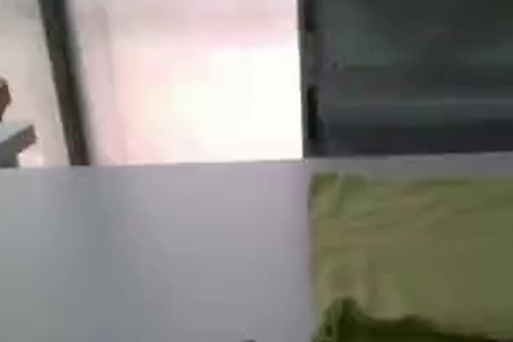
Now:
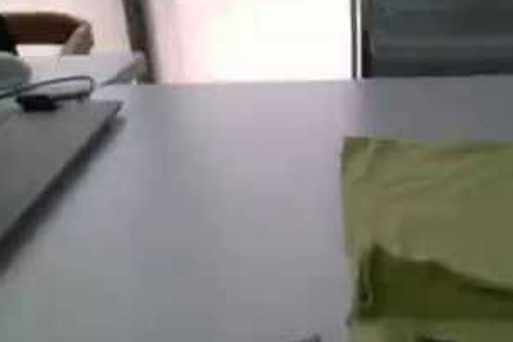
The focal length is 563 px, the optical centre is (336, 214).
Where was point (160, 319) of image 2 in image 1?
out of view
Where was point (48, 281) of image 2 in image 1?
out of view
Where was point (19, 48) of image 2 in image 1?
out of view
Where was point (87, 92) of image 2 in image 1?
out of view
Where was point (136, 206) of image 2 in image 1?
out of view
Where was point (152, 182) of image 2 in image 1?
out of view
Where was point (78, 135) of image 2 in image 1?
out of view
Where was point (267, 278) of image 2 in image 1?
out of view
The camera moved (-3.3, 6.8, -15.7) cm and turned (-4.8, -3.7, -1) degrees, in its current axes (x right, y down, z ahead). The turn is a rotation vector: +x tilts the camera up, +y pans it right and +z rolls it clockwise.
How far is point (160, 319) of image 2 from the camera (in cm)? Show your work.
Same point in image 1: out of view, so can't triangulate
Depth by eye ~ 28.0 cm
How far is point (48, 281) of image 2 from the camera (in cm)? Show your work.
Same point in image 1: out of view, so can't triangulate
Depth by eye ~ 31.2 cm
